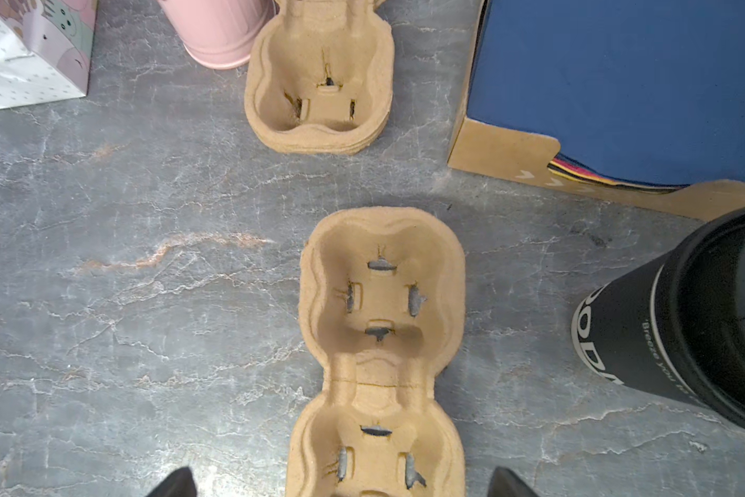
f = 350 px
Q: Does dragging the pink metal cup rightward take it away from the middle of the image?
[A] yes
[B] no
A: B
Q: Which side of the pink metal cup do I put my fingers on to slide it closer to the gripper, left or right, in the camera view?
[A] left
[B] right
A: A
